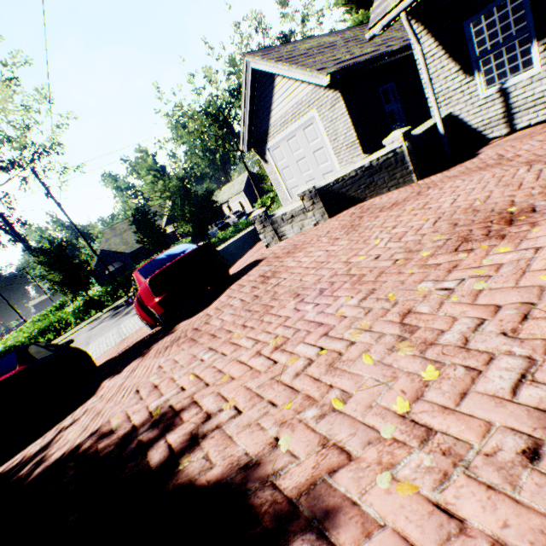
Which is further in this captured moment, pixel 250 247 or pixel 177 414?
pixel 250 247

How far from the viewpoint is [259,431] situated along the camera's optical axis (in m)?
1.97

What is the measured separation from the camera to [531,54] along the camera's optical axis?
548 cm

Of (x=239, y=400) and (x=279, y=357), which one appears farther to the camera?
(x=279, y=357)

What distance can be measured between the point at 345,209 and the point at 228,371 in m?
4.85

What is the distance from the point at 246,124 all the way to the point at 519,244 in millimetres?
11598

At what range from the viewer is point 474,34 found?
6.09 m

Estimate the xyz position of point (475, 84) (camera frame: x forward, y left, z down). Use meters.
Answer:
(6.30, -4.68, -4.36)

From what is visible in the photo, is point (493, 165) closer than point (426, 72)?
Yes

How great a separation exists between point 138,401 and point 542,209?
192 inches

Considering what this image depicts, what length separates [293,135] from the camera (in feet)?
35.8

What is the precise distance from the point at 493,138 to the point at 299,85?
6.15 meters

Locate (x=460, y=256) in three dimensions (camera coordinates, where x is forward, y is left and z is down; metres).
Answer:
(2.60, -1.78, -0.16)

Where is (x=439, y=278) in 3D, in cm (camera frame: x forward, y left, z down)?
(247, -151, 5)

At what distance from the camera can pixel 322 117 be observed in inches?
375

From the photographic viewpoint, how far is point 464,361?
1.66 meters

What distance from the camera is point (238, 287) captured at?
17.5ft

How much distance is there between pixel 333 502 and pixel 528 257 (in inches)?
92.0

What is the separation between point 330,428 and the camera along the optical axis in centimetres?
171

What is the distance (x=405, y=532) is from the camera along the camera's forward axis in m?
1.13

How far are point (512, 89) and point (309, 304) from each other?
699cm

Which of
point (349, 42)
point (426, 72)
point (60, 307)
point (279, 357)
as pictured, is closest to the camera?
point (279, 357)

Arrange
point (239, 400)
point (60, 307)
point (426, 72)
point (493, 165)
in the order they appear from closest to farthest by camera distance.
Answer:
point (239, 400) → point (493, 165) → point (426, 72) → point (60, 307)
